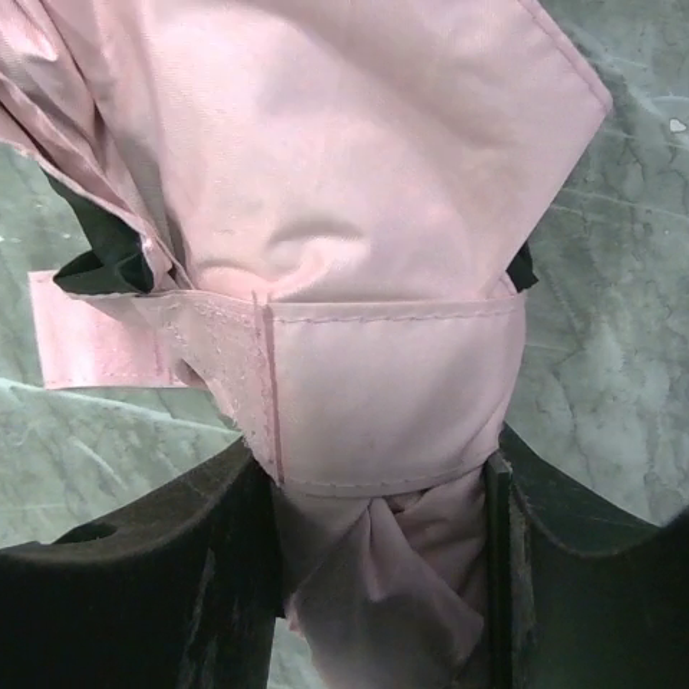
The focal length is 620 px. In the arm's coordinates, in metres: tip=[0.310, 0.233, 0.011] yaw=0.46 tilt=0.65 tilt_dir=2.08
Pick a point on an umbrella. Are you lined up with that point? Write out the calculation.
Umbrella: pixel (343, 216)
Spot straight below the gripper: (392, 419)
Error right in the image ~ -0.002 m
Error up in the image ~ 0.049 m
Image right, in the arm's axes = (cos(yaw), sin(yaw)) = (cos(0.46), sin(0.46)) = (0.896, 0.444)
Image up, in the arm's axes = (-sin(yaw), cos(yaw)) = (-0.444, 0.896)
Move = error right * image right + error up * image up = -0.002 * (0.896, 0.444) + 0.049 * (-0.444, 0.896) = (-0.024, 0.043) m
Target = tip + move = (0.310, 0.233) + (-0.024, 0.043) = (0.286, 0.276) m
Length of the move = sqrt((-0.024)**2 + 0.043**2) = 0.049 m
Lined up (within 0.02 m)? 0.049 >= 0.02, so no
